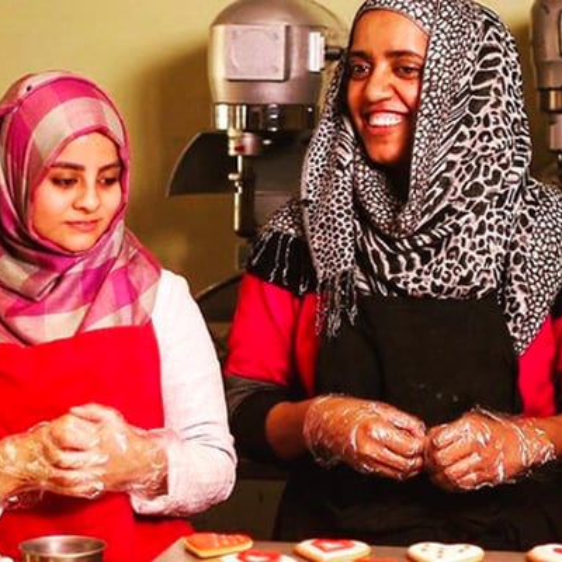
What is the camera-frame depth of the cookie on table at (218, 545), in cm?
151.9
